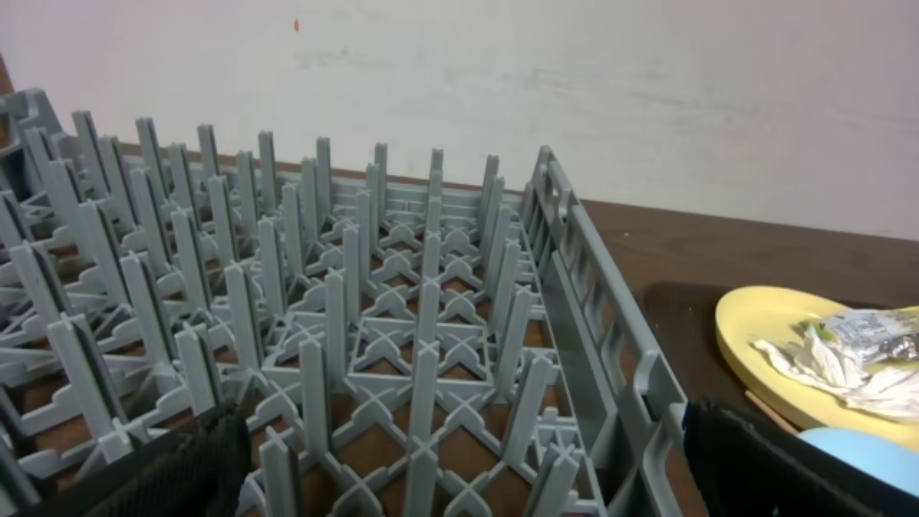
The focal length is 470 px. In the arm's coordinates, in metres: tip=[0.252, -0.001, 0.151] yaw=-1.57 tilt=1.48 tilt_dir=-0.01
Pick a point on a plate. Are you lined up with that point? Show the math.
Plate: pixel (761, 310)
Where the gripper would land, going straight down: below the picture
Error right in the picture ≈ 0.297 m
Error up in the picture ≈ 0.275 m
Picture right, in the arm's axes = (cos(yaw), sin(yaw)) = (cos(-1.57), sin(-1.57)) = (0.001, -1.000)
Picture up, in the arm's axes = (-sin(yaw), cos(yaw)) = (1.000, 0.001)
Move = error right * picture right + error up * picture up = 0.297 * (0.001, -1.000) + 0.275 * (1.000, 0.001) = (0.275, -0.297) m
Goal = tip + move = (0.252, -0.001) + (0.275, -0.297) = (0.527, -0.298) m
Length of the move = sqrt(0.275^2 + (-0.297)^2) = 0.405 m
Lined up (within 0.02 m)? 0.405 >= 0.02, so no
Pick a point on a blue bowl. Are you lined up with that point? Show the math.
Blue bowl: pixel (882, 458)
Where the gripper would land, going straight down: below the picture
Error right in the picture ≈ 0.255 m
Error up in the picture ≈ 0.100 m
Picture right, in the arm's axes = (cos(yaw), sin(yaw)) = (cos(-1.57), sin(-1.57)) = (0.001, -1.000)
Picture up, in the arm's axes = (-sin(yaw), cos(yaw)) = (1.000, 0.001)
Move = error right * picture right + error up * picture up = 0.255 * (0.001, -1.000) + 0.100 * (1.000, 0.001) = (0.100, -0.255) m
Goal = tip + move = (0.252, -0.001) + (0.100, -0.255) = (0.352, -0.256) m
Length of the move = sqrt(0.100^2 + (-0.255)^2) = 0.274 m
Lined up (within 0.02 m)? 0.274 >= 0.02, so no
